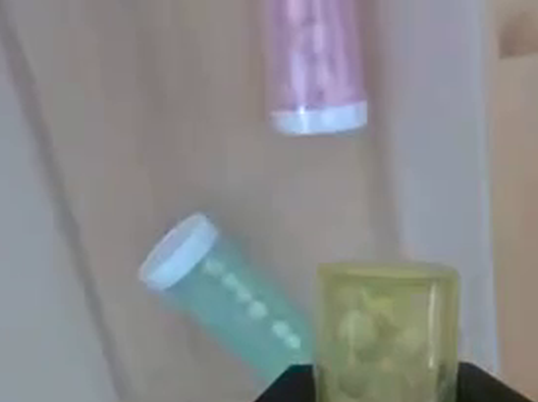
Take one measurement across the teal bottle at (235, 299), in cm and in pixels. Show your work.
True size ≈ 2.6 cm
Opposite edges: (209, 328), (263, 271)
Apparent size = sqrt((263 - 209)^2 + (328 - 271)^2) = 79 px
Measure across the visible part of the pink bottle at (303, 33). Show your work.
True size ≈ 2.8 cm
Opposite edges: (265, 34), (359, 33)
Apparent size = sqrt((359 - 265)^2 + (34 - 33)^2) = 94 px
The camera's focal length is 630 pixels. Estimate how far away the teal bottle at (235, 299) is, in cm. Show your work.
Depth = focal length * true size / apparent size = 630 * 2.6 / 79 = 20.7 cm
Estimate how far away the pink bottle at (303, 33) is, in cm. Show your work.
Depth = focal length * true size / apparent size = 630 * 2.8 / 94 = 18.8 cm
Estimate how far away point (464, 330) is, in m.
0.233
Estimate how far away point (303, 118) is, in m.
0.195
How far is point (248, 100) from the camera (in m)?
0.191
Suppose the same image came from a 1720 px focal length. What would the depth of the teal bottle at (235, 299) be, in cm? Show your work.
Depth = focal length * true size / apparent size = 1720 * 2.6 / 79 = 56.6 cm
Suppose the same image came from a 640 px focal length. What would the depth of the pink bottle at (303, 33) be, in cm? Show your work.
Depth = focal length * true size / apparent size = 640 * 2.8 / 94 = 19.1 cm
